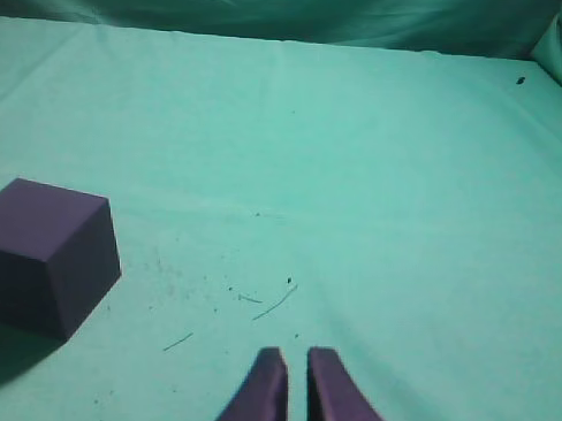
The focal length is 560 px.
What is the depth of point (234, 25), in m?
0.680
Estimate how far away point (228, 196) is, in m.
0.403
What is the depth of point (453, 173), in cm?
44.2
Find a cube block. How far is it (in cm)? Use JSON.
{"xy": [35, 255], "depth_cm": 25.8}
